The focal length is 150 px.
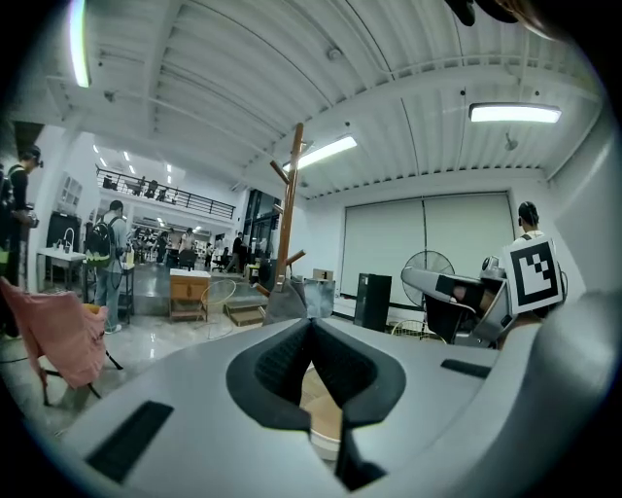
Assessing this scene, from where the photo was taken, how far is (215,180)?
757.3 cm

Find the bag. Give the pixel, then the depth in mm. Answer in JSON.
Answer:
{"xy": [287, 304], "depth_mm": 442}

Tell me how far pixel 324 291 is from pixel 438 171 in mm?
3638

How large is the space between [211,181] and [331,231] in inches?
325.49

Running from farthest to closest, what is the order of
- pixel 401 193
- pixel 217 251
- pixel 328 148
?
1. pixel 217 251
2. pixel 401 193
3. pixel 328 148

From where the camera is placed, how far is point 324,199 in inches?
169.49

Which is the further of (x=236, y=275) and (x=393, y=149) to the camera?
(x=236, y=275)

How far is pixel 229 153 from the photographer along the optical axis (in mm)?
2488

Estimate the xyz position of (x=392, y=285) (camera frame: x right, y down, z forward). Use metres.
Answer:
(1.842, 0.850, 3.086)

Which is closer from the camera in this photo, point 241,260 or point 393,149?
point 393,149

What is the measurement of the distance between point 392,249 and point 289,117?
10.744ft

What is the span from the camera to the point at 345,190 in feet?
12.560

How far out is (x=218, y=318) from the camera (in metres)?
2.498

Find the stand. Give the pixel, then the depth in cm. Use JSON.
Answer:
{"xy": [289, 205], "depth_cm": 51.0}

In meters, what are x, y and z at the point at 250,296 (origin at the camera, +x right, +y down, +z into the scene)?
(-1.669, 1.290, 3.704)

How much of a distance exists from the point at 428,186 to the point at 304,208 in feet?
11.533

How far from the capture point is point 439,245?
2.521 metres

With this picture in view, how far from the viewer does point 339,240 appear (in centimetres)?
386.5

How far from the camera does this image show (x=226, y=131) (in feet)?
5.830
